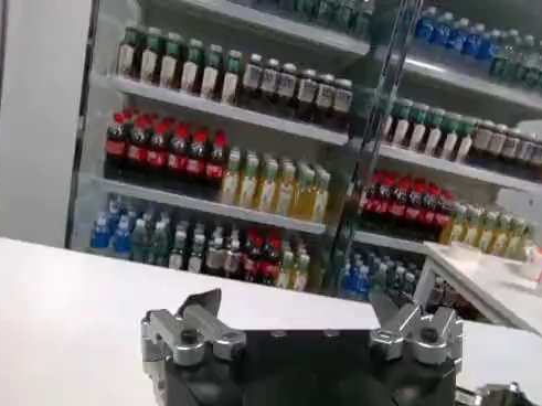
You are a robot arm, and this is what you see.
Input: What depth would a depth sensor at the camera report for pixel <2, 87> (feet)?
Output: 5.9ft.
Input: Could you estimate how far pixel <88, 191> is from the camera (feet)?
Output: 4.4ft.
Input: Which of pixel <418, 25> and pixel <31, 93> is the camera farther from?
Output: Pixel <31, 93>.
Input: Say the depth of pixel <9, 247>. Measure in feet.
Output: 1.9ft.
